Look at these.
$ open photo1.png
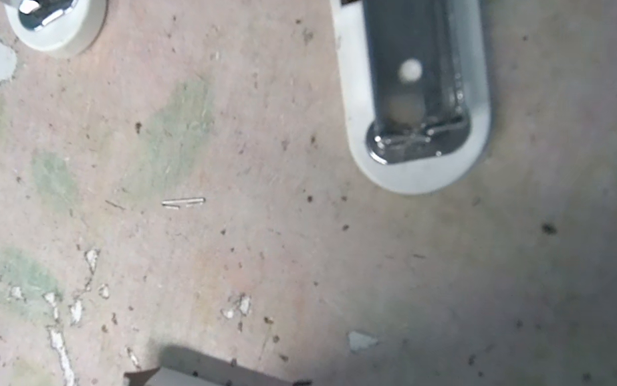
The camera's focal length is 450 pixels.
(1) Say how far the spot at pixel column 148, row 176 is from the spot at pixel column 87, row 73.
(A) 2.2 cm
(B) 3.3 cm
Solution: B
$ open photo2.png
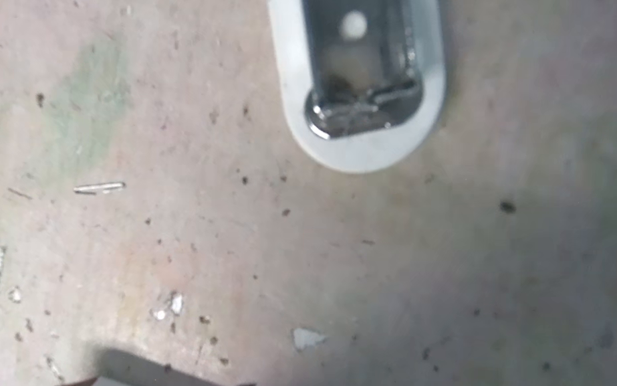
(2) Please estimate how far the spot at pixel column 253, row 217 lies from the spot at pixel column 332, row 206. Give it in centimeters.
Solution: 1.6 cm
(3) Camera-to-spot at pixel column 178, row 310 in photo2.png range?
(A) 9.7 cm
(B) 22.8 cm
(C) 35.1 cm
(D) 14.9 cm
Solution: A
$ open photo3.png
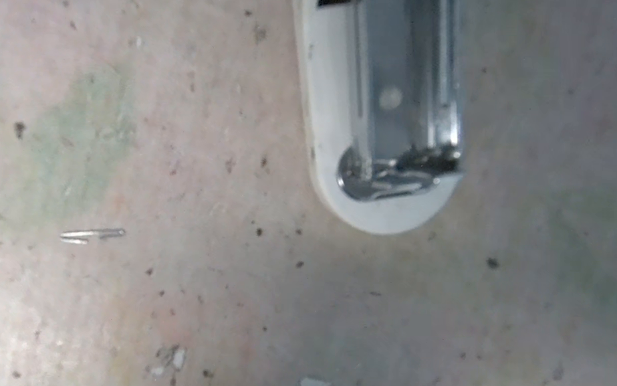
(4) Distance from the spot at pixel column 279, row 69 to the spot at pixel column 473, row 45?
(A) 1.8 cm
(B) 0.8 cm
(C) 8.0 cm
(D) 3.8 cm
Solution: D
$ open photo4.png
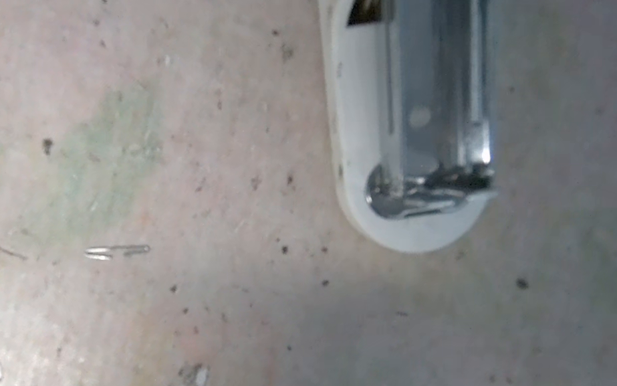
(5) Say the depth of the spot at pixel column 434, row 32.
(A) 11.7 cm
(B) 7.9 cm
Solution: B
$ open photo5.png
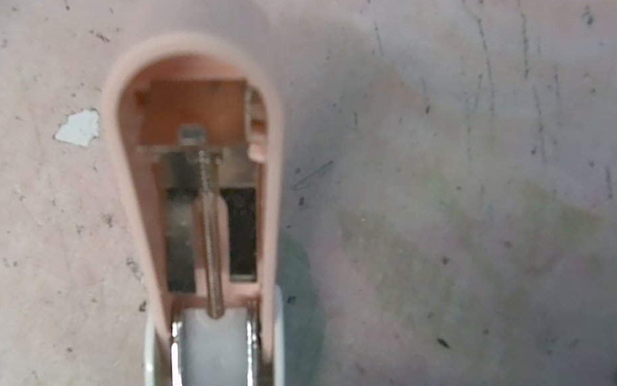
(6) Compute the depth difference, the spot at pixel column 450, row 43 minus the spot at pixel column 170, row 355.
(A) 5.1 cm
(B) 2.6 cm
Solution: A
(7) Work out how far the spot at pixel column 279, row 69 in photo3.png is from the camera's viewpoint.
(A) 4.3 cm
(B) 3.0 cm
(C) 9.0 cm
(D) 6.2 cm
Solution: C
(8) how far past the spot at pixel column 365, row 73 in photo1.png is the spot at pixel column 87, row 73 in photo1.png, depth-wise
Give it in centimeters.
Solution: 2.1 cm
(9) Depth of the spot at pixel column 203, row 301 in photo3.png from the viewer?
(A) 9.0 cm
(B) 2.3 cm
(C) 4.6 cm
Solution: A
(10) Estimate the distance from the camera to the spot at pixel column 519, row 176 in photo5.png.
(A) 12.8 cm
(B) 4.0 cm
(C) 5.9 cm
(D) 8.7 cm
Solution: A
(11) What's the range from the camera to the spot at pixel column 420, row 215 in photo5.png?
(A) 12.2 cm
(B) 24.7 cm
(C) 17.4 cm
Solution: A
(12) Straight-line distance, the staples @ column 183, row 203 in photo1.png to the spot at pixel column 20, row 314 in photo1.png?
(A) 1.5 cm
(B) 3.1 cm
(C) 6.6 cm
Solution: C
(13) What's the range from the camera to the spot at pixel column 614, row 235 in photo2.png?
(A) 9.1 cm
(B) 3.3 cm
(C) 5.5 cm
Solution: A
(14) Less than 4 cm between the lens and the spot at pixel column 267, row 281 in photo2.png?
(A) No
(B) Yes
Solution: A
